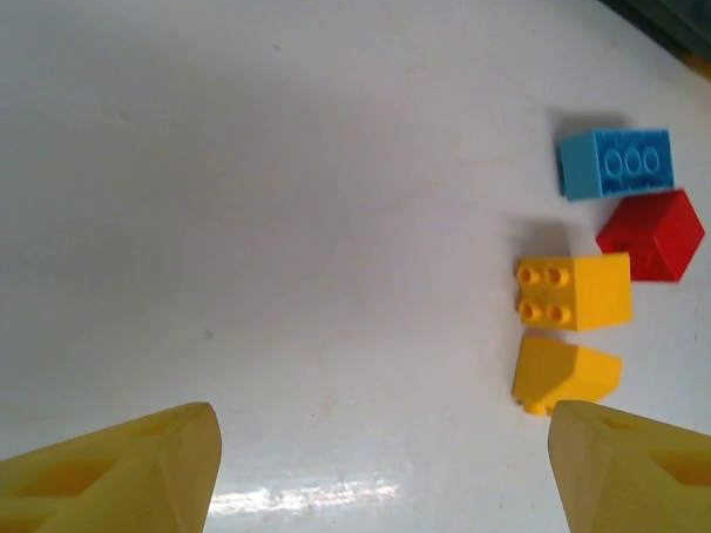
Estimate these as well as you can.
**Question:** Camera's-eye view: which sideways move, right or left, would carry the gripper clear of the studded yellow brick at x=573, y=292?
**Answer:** Left.

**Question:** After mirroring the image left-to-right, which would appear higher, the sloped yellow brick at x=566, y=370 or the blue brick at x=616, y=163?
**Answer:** The blue brick.

